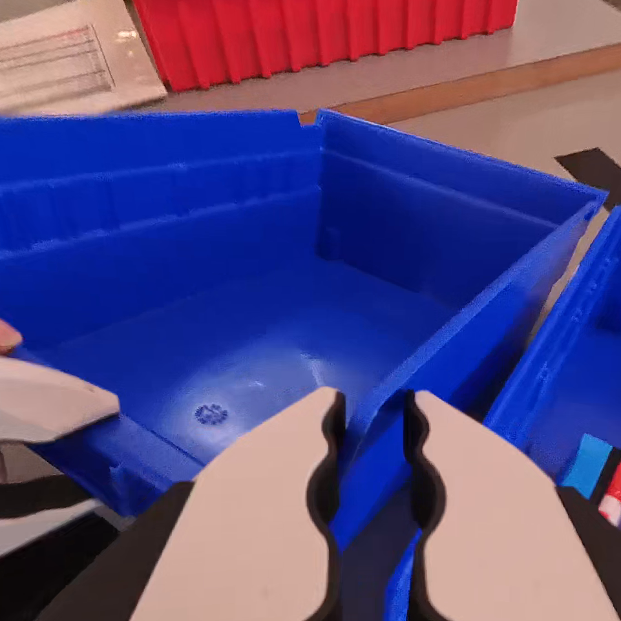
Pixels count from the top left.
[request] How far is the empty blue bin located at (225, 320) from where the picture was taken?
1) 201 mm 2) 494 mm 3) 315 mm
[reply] 3) 315 mm
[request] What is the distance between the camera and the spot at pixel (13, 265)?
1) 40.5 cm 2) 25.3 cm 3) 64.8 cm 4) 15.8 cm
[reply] 2) 25.3 cm
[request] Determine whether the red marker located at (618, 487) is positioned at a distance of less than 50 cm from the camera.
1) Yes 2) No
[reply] 1) Yes
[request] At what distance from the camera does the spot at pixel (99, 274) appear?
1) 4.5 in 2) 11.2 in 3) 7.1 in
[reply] 2) 11.2 in
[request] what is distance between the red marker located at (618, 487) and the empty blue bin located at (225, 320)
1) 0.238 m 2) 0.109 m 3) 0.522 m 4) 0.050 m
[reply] 1) 0.238 m
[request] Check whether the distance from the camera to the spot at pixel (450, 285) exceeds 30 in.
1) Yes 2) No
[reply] 2) No
